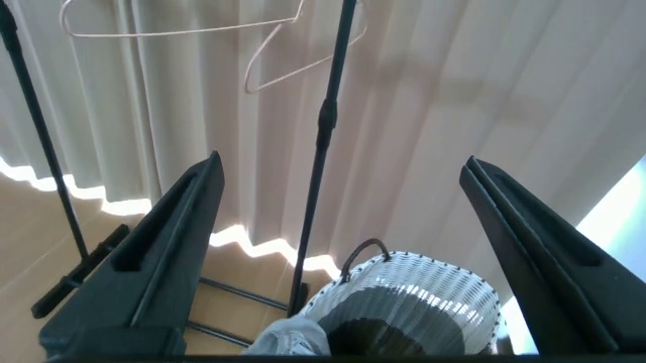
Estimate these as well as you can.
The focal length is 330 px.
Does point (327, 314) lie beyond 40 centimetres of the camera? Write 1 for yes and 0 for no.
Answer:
1
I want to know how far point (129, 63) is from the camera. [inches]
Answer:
About 38.2 inches from the camera.
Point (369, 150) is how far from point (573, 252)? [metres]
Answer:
I get 0.915 metres.
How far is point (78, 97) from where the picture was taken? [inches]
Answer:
Depth: 43.1 inches.
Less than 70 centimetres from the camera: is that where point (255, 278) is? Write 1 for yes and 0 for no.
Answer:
0
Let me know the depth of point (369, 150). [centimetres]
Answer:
It's roughly 104.0 centimetres from the lens.
